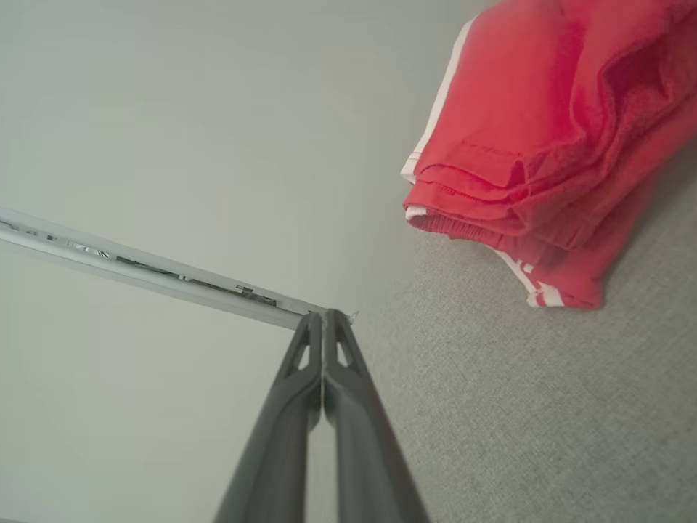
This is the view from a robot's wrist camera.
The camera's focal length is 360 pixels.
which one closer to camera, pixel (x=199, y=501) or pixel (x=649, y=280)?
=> pixel (x=649, y=280)
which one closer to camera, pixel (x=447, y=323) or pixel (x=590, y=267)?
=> pixel (x=590, y=267)
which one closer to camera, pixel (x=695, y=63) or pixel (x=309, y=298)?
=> pixel (x=695, y=63)
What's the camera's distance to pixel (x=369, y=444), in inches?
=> 2.4
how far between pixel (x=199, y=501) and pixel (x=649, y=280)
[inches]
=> 48.2
